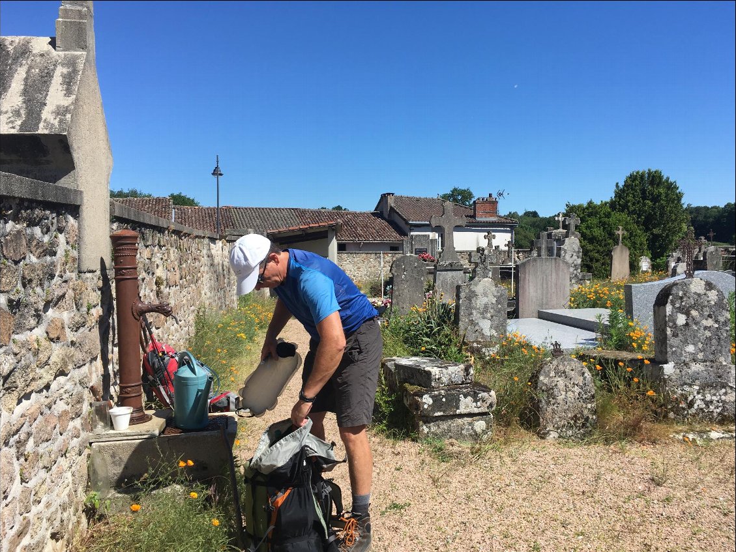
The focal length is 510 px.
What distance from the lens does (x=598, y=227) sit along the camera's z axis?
75.2 ft

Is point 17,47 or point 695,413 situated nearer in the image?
point 17,47

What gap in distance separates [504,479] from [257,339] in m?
5.50

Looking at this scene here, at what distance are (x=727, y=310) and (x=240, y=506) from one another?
4555mm

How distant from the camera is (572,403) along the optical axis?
430cm

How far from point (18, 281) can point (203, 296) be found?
6.10 metres

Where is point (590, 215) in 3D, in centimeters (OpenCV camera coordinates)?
(1162, -316, 2654)

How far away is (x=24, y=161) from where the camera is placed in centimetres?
285

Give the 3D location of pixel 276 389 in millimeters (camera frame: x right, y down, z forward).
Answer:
(-523, 649, 2916)

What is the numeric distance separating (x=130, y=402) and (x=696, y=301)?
4.74 metres

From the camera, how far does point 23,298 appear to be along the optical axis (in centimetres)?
215

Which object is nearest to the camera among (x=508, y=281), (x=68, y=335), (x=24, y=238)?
(x=24, y=238)

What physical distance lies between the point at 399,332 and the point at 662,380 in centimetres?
313

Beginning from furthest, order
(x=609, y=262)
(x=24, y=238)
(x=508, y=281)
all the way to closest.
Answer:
(x=609, y=262) → (x=508, y=281) → (x=24, y=238)

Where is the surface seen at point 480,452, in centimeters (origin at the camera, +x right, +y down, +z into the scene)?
(88, 139, 401)

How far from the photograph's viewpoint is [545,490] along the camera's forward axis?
137 inches

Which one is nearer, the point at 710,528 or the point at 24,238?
the point at 24,238

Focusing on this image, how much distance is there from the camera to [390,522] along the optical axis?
10.1 feet

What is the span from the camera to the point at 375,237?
1085 inches

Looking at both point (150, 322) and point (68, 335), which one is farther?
point (150, 322)

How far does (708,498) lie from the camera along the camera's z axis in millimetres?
3435

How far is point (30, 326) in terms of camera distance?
87.7 inches

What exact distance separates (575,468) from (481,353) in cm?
229
